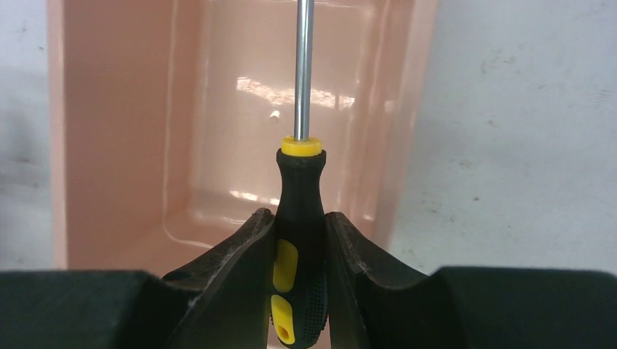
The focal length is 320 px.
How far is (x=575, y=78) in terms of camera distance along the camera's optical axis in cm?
27.4

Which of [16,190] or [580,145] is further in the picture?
[16,190]

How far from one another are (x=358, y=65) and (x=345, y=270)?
25.2 cm

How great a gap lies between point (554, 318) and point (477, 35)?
0.312 metres

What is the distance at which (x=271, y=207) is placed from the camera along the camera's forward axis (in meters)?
0.333

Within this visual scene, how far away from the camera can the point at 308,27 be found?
0.396ft

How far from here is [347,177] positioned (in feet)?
1.036

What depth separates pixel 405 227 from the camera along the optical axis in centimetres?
31.9

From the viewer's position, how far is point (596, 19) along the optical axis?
0.866 feet

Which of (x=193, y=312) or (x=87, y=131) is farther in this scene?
(x=87, y=131)

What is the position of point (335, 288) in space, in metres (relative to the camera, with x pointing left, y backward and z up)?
(-0.009, -0.097, -0.035)

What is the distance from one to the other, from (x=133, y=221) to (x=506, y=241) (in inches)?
13.71

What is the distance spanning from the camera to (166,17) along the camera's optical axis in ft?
0.866

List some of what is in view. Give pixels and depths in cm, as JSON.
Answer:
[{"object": "screwdriver", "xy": [300, 211], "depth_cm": 12.6}]

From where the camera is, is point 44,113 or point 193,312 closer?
point 193,312

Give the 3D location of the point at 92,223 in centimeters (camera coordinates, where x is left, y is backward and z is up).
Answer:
(15.4, -22.6, -3.6)

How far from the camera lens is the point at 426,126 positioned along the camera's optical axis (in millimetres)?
299
